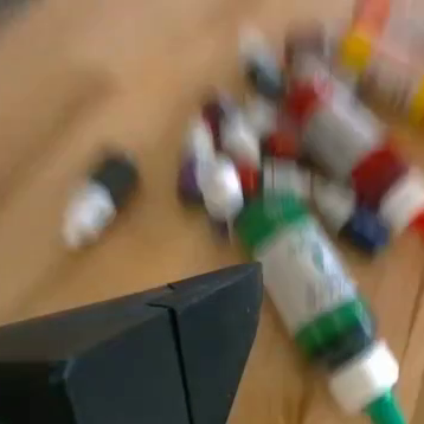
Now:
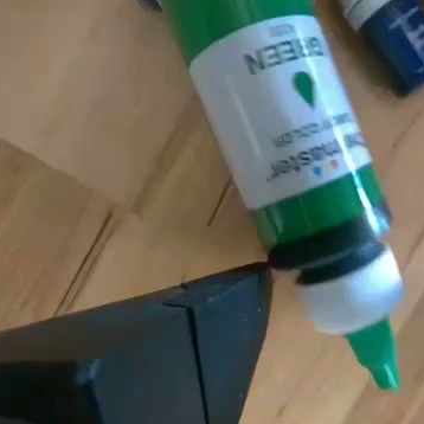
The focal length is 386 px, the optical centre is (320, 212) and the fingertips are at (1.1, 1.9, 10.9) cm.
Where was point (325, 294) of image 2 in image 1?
[345, 379]
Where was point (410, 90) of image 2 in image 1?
[374, 257]
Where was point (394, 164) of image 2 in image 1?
[377, 298]
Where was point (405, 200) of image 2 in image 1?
[388, 318]
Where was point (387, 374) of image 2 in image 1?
out of view
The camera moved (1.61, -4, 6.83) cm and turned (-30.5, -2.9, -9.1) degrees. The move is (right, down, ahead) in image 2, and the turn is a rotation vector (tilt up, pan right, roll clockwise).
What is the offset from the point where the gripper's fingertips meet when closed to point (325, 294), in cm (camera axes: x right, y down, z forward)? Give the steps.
In image 1: (345, 379)
Lens distortion: small
With the camera's turn undone = (345, 379) rotated by (30.5, 2.9, 9.1) degrees = (353, 168)
Parallax in y = 168 - 294 = -126 px
Pixels from centre = 168 - 212 = -44 px
Depth = (focal length * move down - pixels from centre * move ahead) / parallax = (386 * (-4) - (-44) * 6.83) / (-126) = (-1544 - (-300.52)) / (-126) = -1243.48 / (-126) = 9.9 cm
Right of the camera = (x - centre x) * depth / focal length = (325 - 320) * 9.9 / 386 = 0.1 cm
Down from the camera = (y - centre y) * depth / focal length = (294 - 212) * 9.9 / 386 = 2.1 cm
Offset = (right, down, depth) - fingertips = (0.1, 2.1, 9.9) - (1.1, 1.9, 10.9) = (-1.0, 0.2, -1.0) cm
Between the fingers? yes
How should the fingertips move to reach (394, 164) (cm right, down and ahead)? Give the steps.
In image 1: (377, 298)
Lens distortion: small
With the camera's turn undone = (377, 298) rotated by (30.5, 2.9, 9.1) degrees = (401, 98)
Parallax in y = 98 - 164 = -66 px
Pixels from centre = 98 - 212 = -114 px
Depth = (focal length * move down - pixels from centre * move ahead) / parallax = (386 * (-4) - (-114) * 6.83) / (-66) = (-1544 - (-778.62)) / (-66) = -765.38 / (-66) = 11.6 cm
Right of the camera = (x - centre x) * depth / focal length = (394 - 320) * 11.6 / 386 = 2.2 cm
Down from the camera = (y - centre y) * depth / focal length = (164 - 212) * 11.6 / 386 = -1.4 cm
Offset = (right, down, depth) - fingertips = (2.2, -1.4, 11.6) - (1.1, 1.9, 10.9) = (1.1, -3.3, 0.7) cm
Between the fingers? no
